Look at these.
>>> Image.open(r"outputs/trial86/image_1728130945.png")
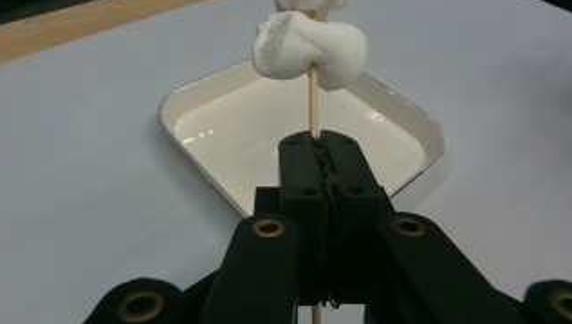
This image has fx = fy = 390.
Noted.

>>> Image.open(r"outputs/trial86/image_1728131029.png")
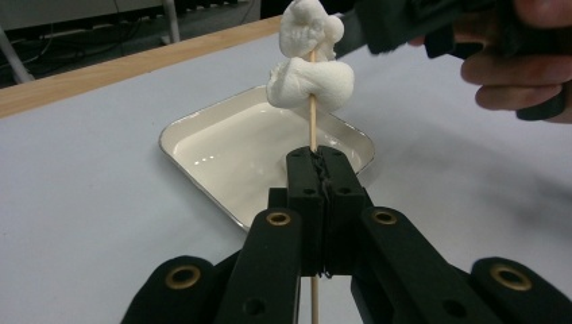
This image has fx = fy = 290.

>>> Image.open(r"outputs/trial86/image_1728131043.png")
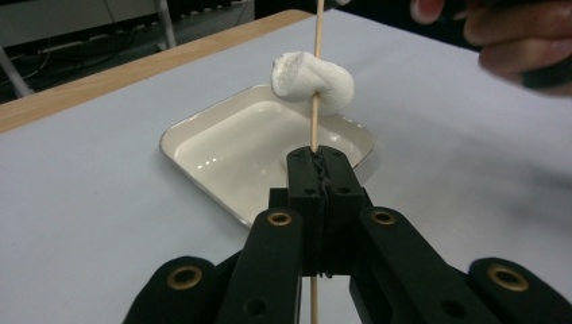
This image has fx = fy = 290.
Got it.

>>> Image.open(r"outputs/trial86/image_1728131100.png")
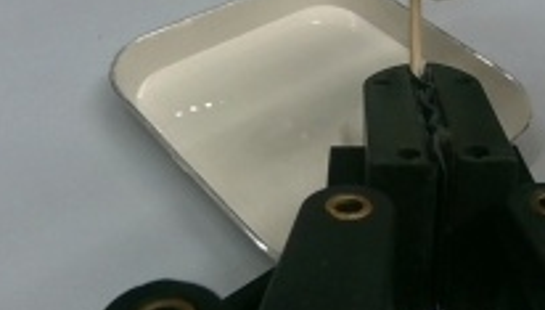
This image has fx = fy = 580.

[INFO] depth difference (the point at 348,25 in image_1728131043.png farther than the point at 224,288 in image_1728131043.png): 18 inches.
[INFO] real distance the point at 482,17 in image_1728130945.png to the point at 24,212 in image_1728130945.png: 18 inches.
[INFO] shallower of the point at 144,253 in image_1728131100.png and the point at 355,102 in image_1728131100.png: The point at 144,253 in image_1728131100.png.
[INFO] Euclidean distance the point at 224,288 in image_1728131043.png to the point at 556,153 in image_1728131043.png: 14 inches.
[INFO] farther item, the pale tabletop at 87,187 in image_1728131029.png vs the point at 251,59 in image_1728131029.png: The point at 251,59 in image_1728131029.png.
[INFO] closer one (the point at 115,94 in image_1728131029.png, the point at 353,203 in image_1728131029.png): The point at 353,203 in image_1728131029.png.
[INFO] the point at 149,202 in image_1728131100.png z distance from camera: 9 inches.
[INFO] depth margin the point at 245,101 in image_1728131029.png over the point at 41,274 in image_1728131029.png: 5 inches.
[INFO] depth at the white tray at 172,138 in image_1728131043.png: 10 inches.
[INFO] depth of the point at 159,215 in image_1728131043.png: 9 inches.
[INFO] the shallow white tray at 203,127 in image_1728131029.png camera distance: 11 inches.
